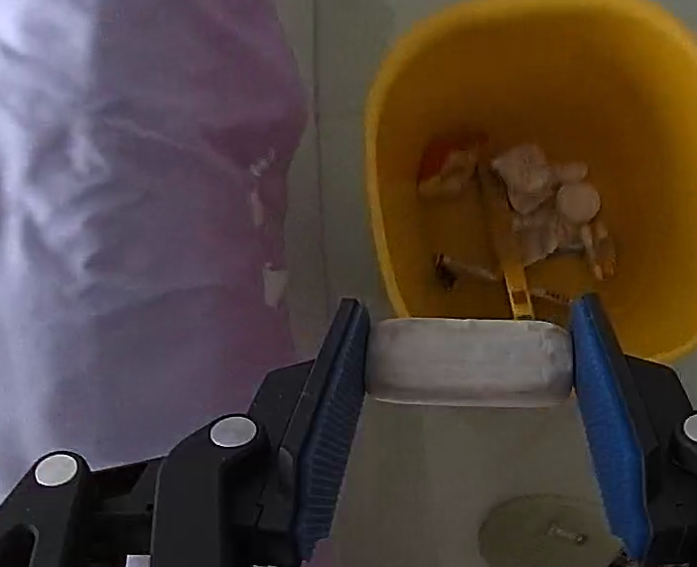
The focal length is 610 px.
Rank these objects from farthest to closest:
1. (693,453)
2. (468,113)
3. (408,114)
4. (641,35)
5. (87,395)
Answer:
(468,113) → (408,114) → (641,35) → (87,395) → (693,453)

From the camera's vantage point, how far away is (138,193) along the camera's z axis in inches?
9.96

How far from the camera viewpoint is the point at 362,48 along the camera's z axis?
709mm

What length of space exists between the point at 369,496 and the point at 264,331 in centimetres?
45.6

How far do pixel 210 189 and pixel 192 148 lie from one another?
0.073 feet

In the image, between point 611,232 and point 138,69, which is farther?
point 611,232

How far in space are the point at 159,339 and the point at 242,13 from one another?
0.178m

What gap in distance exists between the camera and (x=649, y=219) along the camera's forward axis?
1.477 feet

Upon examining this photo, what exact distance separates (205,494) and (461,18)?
0.308 metres

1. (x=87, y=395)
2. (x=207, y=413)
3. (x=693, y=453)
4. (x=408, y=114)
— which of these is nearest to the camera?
(x=693, y=453)

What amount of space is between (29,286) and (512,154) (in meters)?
0.402

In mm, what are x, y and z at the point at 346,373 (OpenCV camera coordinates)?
(-1, 16, 106)

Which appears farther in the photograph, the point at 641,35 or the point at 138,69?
the point at 641,35

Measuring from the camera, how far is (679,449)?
0.071m

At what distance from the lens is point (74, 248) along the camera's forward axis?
0.243 metres

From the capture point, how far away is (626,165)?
0.462m

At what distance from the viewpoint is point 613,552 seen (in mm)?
587

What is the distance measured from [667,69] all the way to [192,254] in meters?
0.296

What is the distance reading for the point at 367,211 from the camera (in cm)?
70.9

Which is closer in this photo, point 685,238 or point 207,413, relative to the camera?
point 207,413

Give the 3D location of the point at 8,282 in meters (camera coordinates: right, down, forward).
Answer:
(-0.153, 0.007, 0.244)

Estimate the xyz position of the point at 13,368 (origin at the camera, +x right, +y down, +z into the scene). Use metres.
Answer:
(-0.150, 0.044, 0.243)

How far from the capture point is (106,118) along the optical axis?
0.242m
